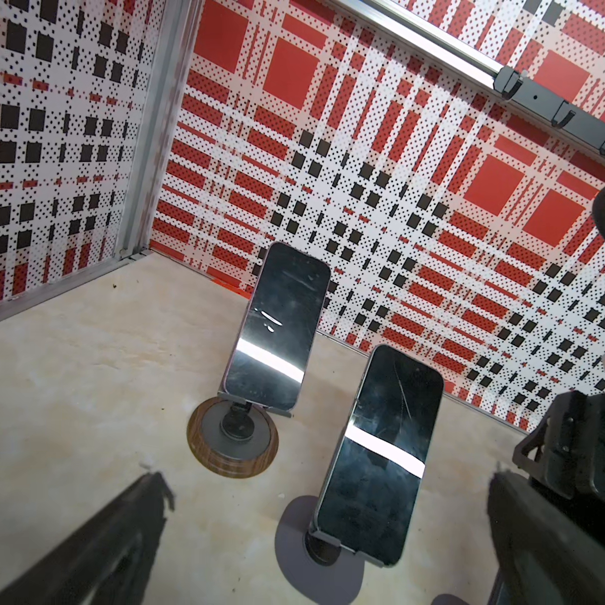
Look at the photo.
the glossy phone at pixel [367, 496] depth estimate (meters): 0.260
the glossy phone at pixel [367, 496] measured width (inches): 2.8
